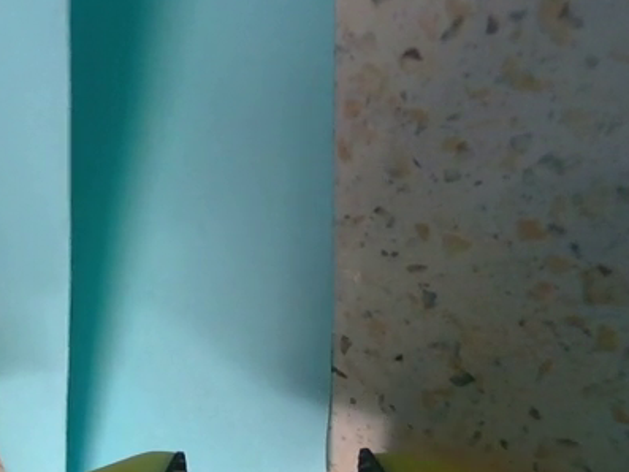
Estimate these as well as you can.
Input: What distance separates point (45,86) from point (227,426)? Give it in centimetres. No need to be exact.
Output: I'd say 8 centimeters.
Input: From where this photo was taken, how far away is point (227,426)? Give it in centimetres. No need to be exact.
Output: Around 12 centimeters.
Input: Tell me the distance from the viewpoint to point (564,27). Give it in centimetres. No need to be exact.
Output: Around 7 centimeters.
Input: Report the depth value at point (236,171). Give it in centimetres. No need to be exact.
Output: Maybe 10 centimeters.
Input: How much farther off is point (16,289) than point (623,62)? Give it in centimetres. No need to be exact.
Output: Roughly 9 centimeters farther from the camera.
Input: For this image, determine the depth of point (45,86). Give it in centimetres. No need to be exact.
Output: I'd estimate 12 centimeters.
Input: What distance separates point (273,206) from the camera? Give it in centimetres. No need to be exact.
Output: Its depth is about 9 centimeters.
Input: dist point (623,62) to point (236,171)? Give it in centimetres. No need to be exact.
Output: Roughly 5 centimeters.
